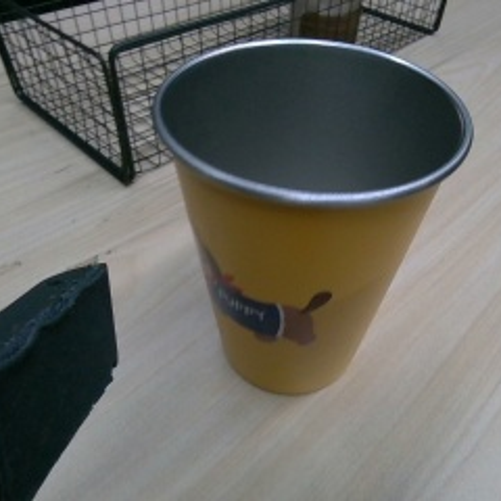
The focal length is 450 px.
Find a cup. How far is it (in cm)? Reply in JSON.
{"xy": [314, 132], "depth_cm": 17.2}
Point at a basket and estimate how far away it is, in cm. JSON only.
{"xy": [90, 53], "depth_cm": 21.9}
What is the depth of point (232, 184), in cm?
9.7
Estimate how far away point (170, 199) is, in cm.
26.8
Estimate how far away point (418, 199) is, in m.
0.11
